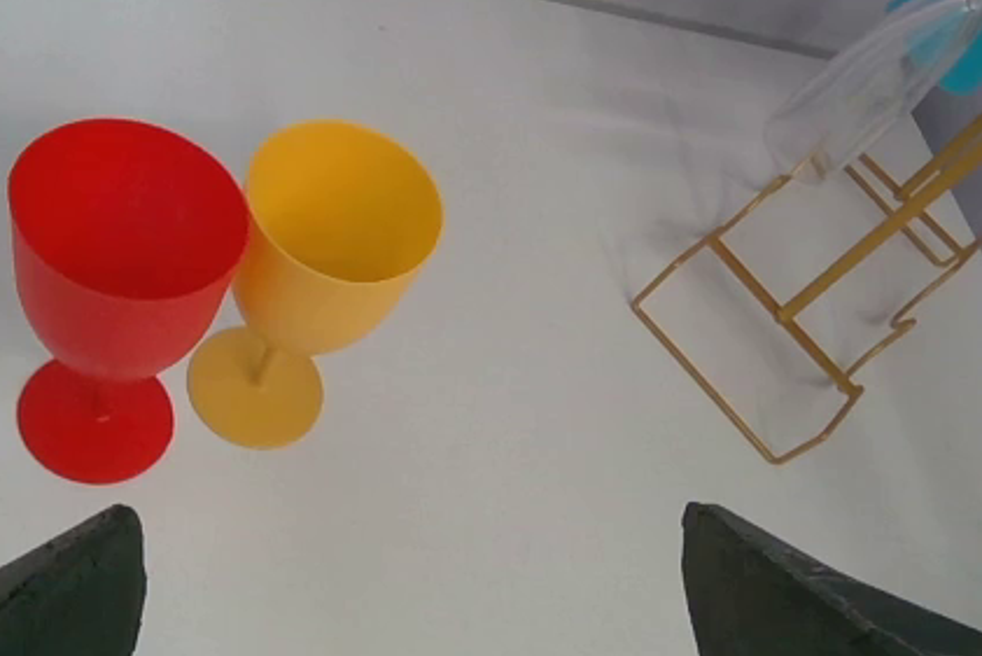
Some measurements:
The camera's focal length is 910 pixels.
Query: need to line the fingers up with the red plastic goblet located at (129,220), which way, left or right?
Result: Left
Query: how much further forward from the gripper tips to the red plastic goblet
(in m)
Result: 0.217m
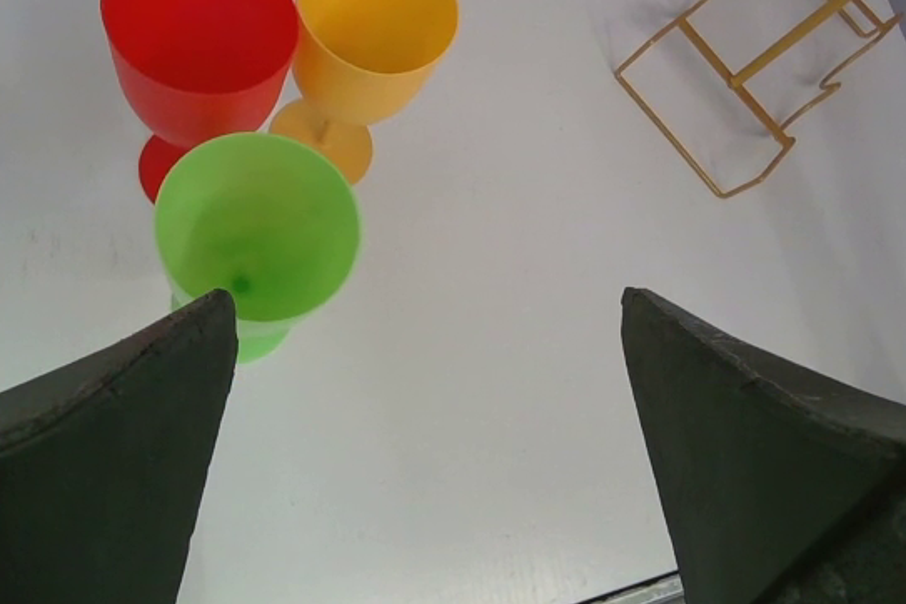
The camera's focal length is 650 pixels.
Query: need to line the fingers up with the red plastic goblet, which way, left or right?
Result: Left
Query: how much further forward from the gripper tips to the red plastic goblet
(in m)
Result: 0.210m
